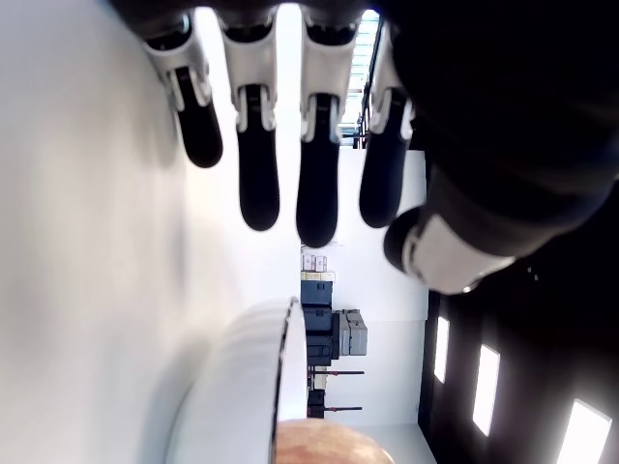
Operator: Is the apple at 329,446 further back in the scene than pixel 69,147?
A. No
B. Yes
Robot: B
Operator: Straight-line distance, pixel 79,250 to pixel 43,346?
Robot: 1.9 cm
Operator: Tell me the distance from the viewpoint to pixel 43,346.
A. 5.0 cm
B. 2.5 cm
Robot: A
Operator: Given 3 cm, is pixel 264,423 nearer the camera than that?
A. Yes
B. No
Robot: B
